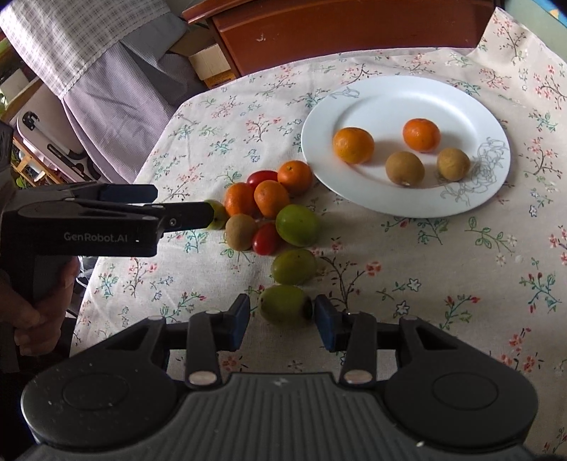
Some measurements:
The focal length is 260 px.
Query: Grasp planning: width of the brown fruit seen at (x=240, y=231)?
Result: about 2.4 centimeters
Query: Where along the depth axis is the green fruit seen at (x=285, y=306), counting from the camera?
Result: about 13.7 centimeters
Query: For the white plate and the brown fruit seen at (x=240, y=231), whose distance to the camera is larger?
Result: the white plate
